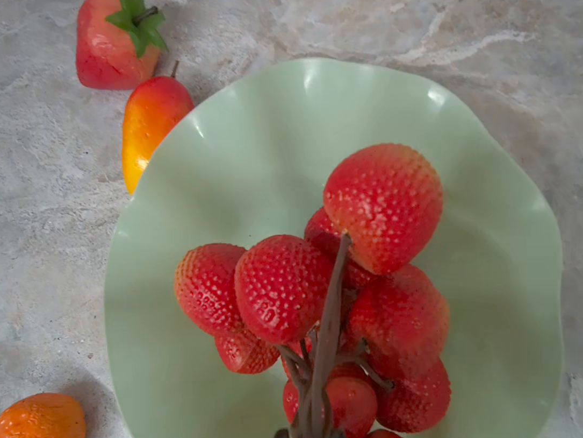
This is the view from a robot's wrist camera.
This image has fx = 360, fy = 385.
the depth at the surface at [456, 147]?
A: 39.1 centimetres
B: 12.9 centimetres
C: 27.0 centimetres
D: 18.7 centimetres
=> D
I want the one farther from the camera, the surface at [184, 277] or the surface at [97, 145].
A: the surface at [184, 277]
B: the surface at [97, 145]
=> B
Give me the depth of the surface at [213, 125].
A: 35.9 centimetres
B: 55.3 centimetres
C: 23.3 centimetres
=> C
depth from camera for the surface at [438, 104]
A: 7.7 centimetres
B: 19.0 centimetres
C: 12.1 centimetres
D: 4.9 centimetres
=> B
